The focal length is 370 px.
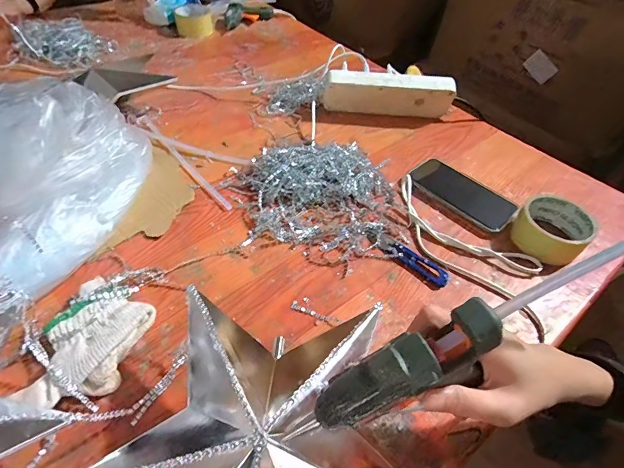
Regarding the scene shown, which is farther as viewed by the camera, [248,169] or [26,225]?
[248,169]

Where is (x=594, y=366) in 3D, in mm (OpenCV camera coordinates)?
(219, 103, 285)

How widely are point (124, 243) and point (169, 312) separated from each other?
12.0 centimetres

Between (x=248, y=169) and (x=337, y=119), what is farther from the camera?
(x=337, y=119)

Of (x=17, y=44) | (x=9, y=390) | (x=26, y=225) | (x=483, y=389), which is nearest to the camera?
(x=483, y=389)

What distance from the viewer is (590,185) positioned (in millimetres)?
591

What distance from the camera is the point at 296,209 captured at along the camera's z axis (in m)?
0.50

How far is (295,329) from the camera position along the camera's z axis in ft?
1.25

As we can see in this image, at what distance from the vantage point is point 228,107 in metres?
0.67

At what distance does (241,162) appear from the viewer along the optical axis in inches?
21.76

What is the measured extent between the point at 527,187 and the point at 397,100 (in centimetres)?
26.5

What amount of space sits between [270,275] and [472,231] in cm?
28.1

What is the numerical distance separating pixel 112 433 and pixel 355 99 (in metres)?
0.60

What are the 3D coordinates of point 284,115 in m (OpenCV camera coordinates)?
(-0.050, -0.218, 0.673)

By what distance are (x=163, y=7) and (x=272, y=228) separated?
0.74 metres

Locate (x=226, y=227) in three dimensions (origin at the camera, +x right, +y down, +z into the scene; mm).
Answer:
(-110, -9, 474)

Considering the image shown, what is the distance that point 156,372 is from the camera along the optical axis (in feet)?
1.14

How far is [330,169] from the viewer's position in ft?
1.71

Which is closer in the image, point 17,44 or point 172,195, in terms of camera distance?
point 172,195

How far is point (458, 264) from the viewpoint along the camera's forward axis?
0.45 metres

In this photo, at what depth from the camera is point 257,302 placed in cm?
40.0

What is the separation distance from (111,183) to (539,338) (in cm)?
51.9

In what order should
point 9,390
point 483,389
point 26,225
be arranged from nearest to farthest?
1. point 483,389
2. point 9,390
3. point 26,225
